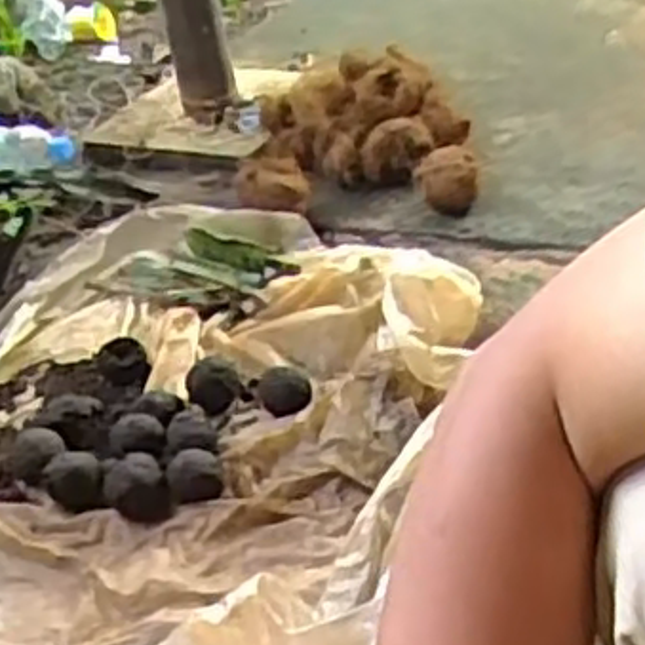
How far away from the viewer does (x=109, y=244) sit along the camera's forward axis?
1.42m

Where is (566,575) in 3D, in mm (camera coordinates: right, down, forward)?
(73, 76, 336)

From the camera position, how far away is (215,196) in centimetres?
157.2

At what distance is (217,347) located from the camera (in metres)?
1.24

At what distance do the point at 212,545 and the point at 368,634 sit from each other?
490 millimetres

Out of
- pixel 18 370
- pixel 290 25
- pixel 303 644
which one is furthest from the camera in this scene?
pixel 290 25

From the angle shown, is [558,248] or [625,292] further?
[558,248]

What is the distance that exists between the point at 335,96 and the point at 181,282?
16.06 inches

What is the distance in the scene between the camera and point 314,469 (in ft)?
3.39

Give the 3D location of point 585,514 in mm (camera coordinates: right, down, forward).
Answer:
(79, 58, 337)

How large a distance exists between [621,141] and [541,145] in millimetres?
106

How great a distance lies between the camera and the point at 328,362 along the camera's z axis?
3.943 ft

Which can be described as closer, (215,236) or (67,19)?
(215,236)

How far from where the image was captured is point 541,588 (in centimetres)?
33.3

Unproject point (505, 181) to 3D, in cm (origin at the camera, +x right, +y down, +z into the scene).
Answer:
(23.3, -17.9, 144.5)

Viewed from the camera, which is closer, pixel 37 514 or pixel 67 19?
pixel 37 514

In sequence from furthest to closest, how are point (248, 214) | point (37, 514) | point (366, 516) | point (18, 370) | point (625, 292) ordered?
point (248, 214), point (18, 370), point (37, 514), point (366, 516), point (625, 292)

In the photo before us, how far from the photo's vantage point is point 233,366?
1.19 meters

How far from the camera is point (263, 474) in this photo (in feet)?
3.42

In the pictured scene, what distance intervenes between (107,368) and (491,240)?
46.7cm

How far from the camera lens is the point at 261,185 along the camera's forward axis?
56.65 inches

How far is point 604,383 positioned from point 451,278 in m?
0.86

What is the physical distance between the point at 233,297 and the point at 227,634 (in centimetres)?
84.3
